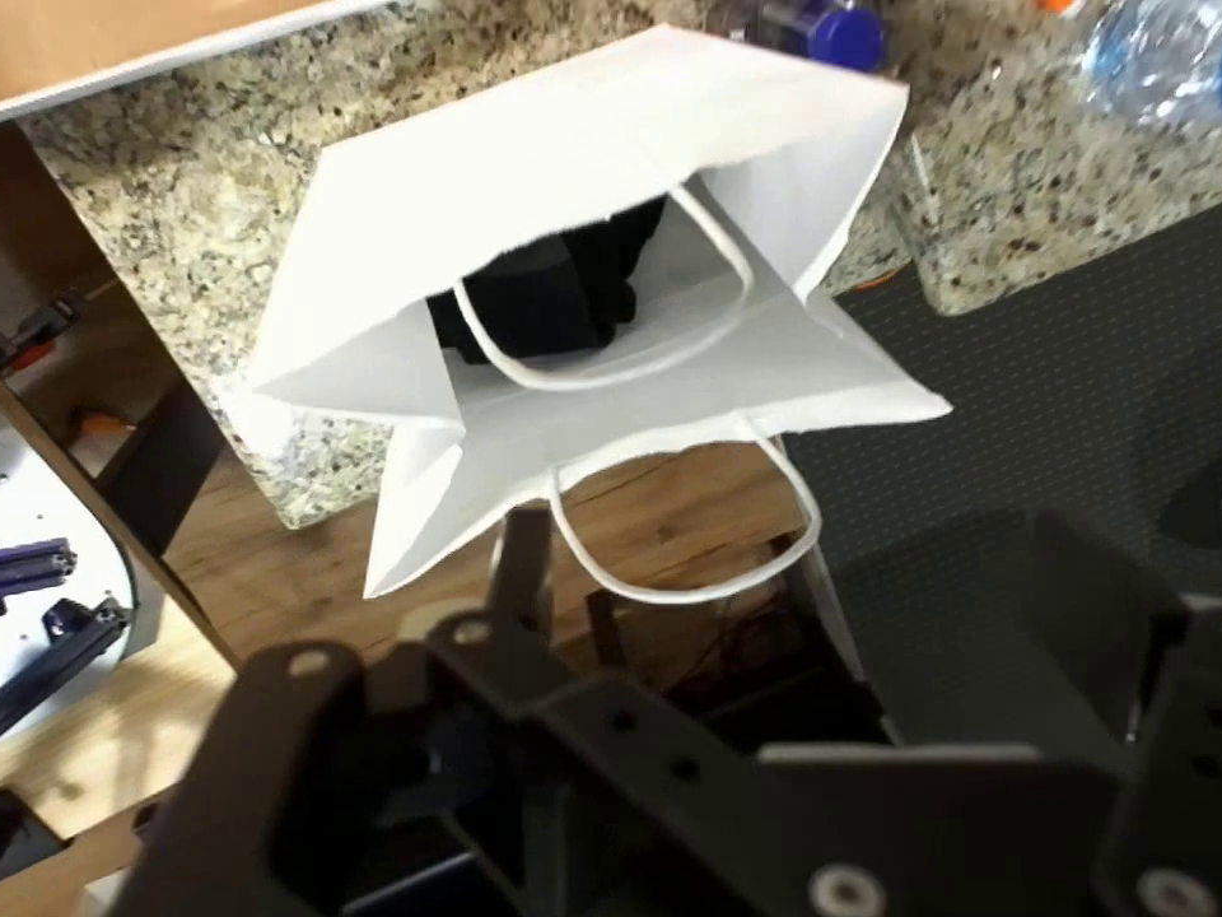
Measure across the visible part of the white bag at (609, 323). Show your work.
True span: about 21.8 cm
Edge pixels: (245, 373), (824, 294)
Span in pixels = sqrt((824 - 245)^2 + (373 - 294)^2) = 584 px
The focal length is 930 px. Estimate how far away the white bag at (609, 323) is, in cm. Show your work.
Distance from the camera = focal length * true span / span in pixels = 930 * 21.8 / 584 = 34.7 cm
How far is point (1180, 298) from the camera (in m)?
1.71
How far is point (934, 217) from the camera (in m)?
0.55
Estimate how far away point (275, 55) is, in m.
0.56
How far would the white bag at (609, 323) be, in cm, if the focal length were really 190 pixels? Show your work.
Distance from the camera = focal length * true span / span in pixels = 190 * 21.8 / 584 = 7.1 cm
